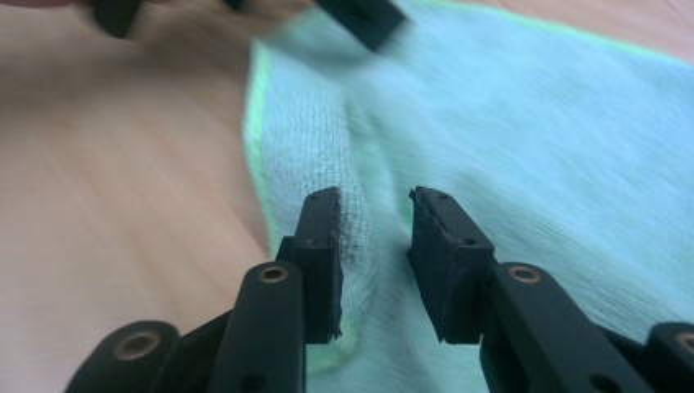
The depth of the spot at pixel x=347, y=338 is 9.6cm.
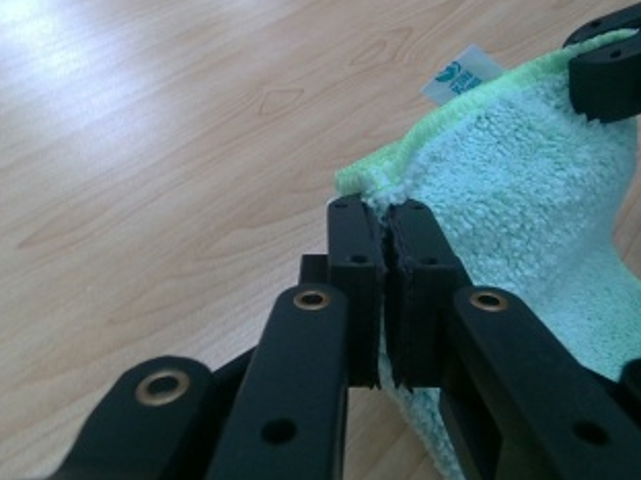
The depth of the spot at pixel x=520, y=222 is 11.3cm.
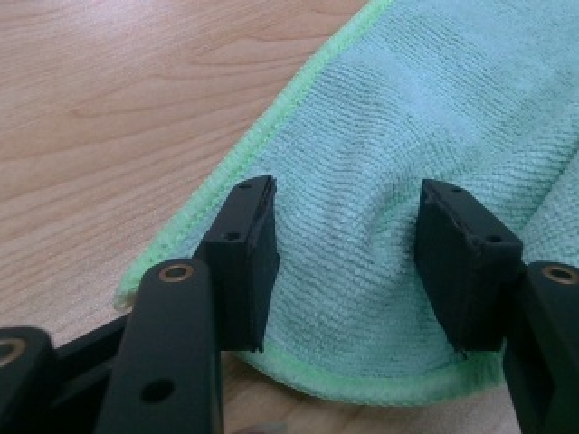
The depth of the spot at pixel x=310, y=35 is 14.6cm.
